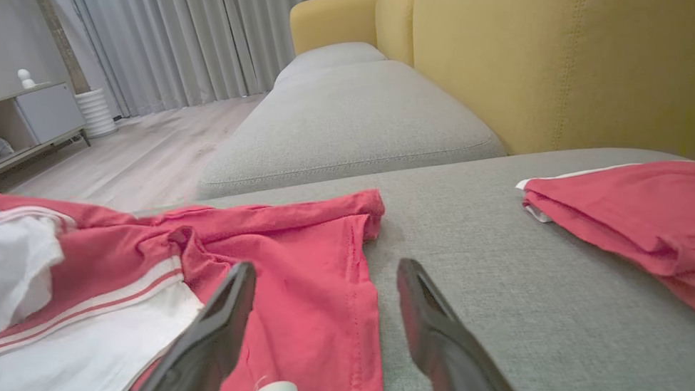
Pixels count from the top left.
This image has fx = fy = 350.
The actual distance between the spot at (103,134) and the spot at (353,248) is close to 3.458 m.
Comparing the spot at (103,134) with the spot at (353,248), the nearer to the camera is the spot at (353,248).
The range from the camera to the spot at (37,298) is 0.221 m.
The camera sees the spot at (246,65) at a depth of 3.481 m.
Of the spot at (376,194) and the spot at (115,324), the one nearer the lens is the spot at (115,324).
In this image, the depth of the spot at (291,169) is roughly 0.591 m.
